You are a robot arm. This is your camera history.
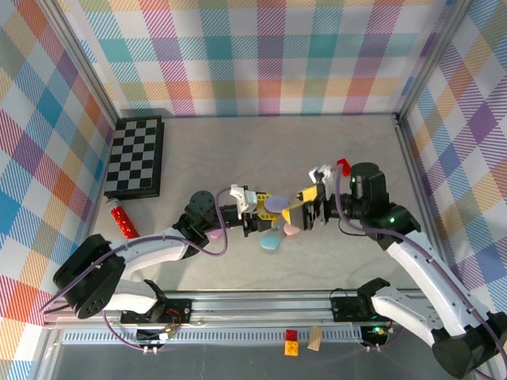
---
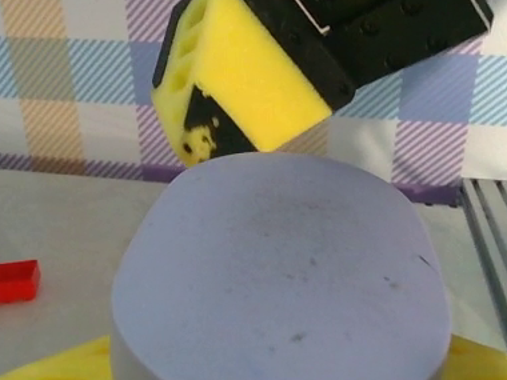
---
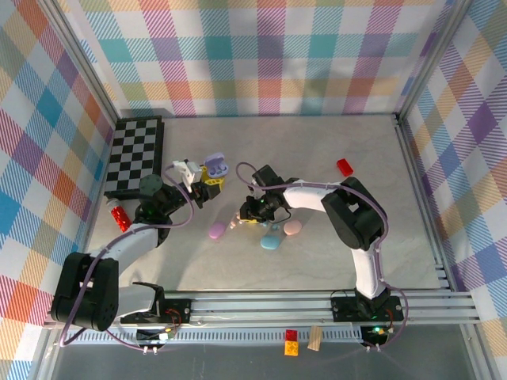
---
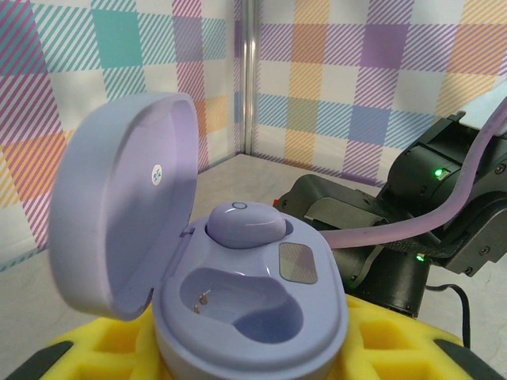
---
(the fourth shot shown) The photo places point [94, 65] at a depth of 50.7 cm.
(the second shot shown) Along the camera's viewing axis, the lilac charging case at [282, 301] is 5.6 cm out.
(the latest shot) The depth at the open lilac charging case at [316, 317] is 5.8 cm.
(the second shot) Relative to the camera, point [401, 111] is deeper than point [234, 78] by 50.8 cm.
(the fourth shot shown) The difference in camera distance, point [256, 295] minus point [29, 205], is -40.6 cm.
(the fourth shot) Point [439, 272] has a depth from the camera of 45.6 cm.
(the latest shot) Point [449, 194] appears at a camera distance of 18.6 cm.
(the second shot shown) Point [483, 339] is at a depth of 42.6 cm.
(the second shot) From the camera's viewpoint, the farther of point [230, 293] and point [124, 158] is point [124, 158].
